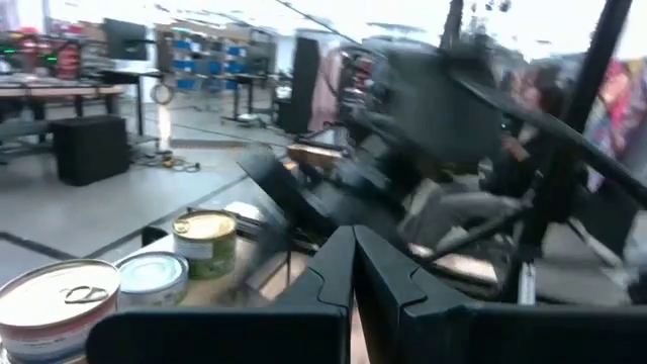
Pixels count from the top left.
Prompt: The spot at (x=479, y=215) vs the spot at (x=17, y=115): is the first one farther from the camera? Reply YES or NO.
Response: NO.

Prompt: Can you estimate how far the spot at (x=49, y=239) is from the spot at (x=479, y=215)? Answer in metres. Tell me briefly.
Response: Roughly 2.77 m in a straight line.

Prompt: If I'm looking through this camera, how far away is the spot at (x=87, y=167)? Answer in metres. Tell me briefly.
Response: Somewhere near 2.93 m.

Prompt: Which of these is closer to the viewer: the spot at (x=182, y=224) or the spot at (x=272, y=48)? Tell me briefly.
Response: The spot at (x=182, y=224), by the look of it.

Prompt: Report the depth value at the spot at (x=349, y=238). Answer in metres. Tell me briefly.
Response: The spot at (x=349, y=238) sits about 0.09 m away.

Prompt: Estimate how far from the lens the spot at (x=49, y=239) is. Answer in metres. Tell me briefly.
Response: The camera is 2.15 m from the spot at (x=49, y=239).

